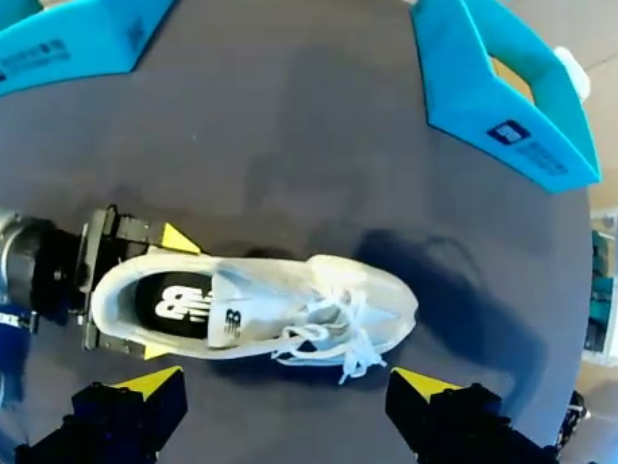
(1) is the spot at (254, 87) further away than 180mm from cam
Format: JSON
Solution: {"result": true}
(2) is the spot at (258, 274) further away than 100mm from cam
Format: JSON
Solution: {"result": true}
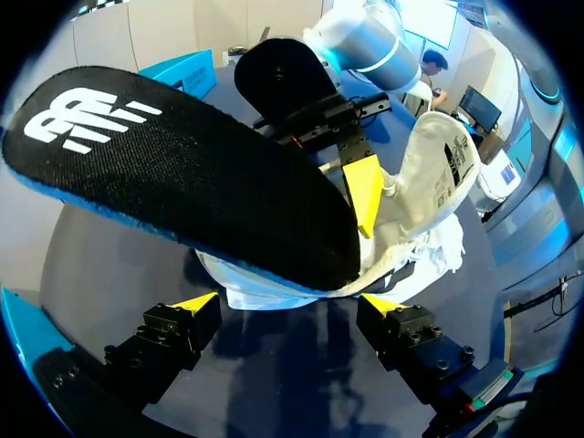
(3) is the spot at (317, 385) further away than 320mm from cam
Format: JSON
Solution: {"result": false}
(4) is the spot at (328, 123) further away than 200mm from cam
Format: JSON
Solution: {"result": false}
